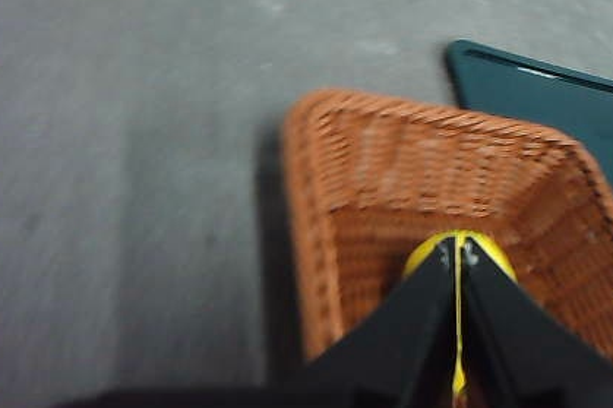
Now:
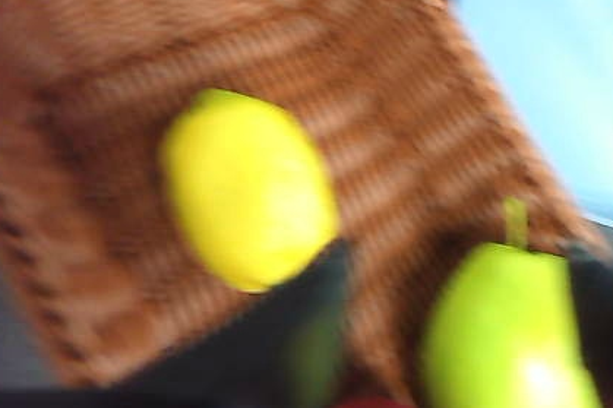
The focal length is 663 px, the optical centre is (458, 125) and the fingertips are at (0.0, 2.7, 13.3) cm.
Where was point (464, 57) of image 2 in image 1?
out of view
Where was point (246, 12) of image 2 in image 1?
[472, 211]
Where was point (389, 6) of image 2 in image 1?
[583, 228]
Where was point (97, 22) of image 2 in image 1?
[383, 173]
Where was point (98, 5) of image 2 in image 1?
[391, 161]
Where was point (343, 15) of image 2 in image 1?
[540, 232]
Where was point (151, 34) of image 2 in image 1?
[410, 199]
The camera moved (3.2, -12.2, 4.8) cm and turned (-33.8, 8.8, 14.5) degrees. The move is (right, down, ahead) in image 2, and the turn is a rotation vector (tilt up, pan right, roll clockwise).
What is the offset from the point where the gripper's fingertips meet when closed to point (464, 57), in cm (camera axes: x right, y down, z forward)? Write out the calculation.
In image 1: out of view, so can't triangulate
Estimated depth ≈ 30.1 cm
Right of the camera = (x - centre x) * depth / focal length = (464 - 458) * 30.1 / 663 = 0.3 cm
Down from the camera = (y - centre y) * depth / focal length = (57 - 125) * 30.1 / 663 = -3.1 cm
Offset = (right, down, depth) - fingertips = (0.3, -3.1, 30.1) - (0.0, 2.7, 13.3) = (0.3, -5.8, 16.8) cm
Is that point where the fingertips would close? no
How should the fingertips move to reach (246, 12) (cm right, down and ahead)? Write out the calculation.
In image 1: (472, 211)
Lens distortion: small
Corrected for the turn = (472, 211) rotated by (33.8, -8.8, -14.5) degrees = (332, -194)
Disparity in y = -194 - 12 = -206 px
Pixels from centre = -194 - 125 = -319 px
Depth = (focal length * move down - pixels from centre * move ahead) / disparity = (663 * (-12.2) - (-319) * 4.8) / (-206) = (-8088.6 - (-1531.2)) / (-206) = -6557.4 / (-206) = 31.8 cm
Right of the camera = (x - centre x) * depth / focal length = (246 - 458) * 31.8 / 663 = -10.2 cm
Down from the camera = (y - centre y) * depth / focal length = (12 - 125) * 31.8 / 663 = -5.4 cm
Offset = (right, down, depth) - fingertips = (-10.2, -5.4, 31.8) - (0.0, 2.7, 13.3) = (-10.2, -8.1, 18.5) cm
Is that point where the fingertips would close? no
